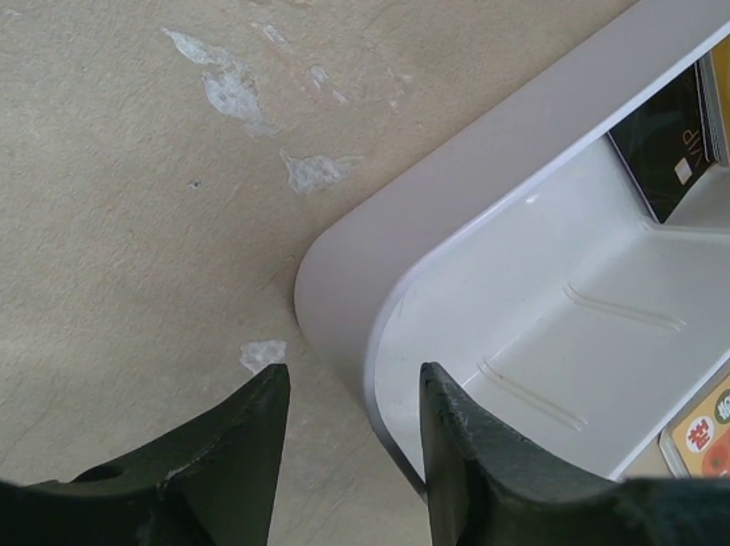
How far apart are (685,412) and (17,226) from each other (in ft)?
1.08

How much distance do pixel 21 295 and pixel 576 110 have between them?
0.566 feet

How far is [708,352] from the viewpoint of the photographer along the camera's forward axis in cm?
17.1

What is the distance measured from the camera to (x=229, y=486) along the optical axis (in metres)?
0.08

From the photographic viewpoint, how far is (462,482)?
0.08 meters

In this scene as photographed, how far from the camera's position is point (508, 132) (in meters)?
0.16

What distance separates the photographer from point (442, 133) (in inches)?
7.96

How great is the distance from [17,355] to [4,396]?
0.01 m

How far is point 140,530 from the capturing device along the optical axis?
0.05m

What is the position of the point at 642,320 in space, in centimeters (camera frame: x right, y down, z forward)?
(11.0, 1.9, 19.9)

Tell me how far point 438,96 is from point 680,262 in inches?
4.93

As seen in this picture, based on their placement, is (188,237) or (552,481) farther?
(188,237)

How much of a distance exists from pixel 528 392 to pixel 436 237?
0.346 feet

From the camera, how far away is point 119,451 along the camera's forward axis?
17.7 centimetres

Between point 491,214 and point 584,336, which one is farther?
point 584,336

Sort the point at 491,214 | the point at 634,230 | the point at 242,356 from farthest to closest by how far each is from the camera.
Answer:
1. the point at 634,230
2. the point at 242,356
3. the point at 491,214

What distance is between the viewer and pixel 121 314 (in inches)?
6.68

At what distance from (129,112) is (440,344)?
14.2cm

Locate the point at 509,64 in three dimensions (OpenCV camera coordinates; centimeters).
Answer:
(5.9, -8.4, 20.8)

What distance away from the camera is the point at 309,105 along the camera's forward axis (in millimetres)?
181

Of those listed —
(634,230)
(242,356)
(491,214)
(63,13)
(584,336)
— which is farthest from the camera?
(634,230)

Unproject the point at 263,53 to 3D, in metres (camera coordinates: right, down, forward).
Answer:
(-0.033, -0.072, 0.172)

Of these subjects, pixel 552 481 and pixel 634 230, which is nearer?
pixel 552 481
